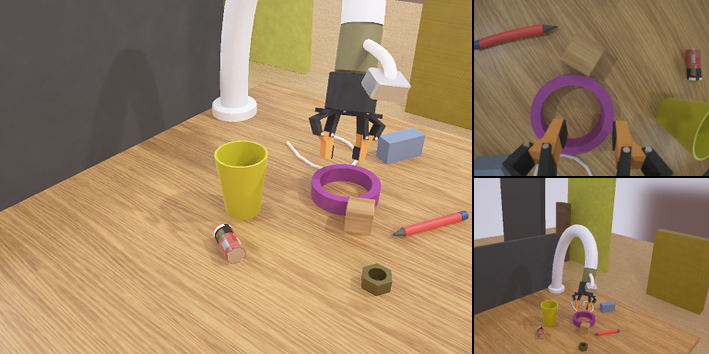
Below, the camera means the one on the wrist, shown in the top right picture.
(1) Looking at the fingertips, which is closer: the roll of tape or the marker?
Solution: Go with the roll of tape.
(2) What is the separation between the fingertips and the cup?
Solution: Estimated at 0.109 m.
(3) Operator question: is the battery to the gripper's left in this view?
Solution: No
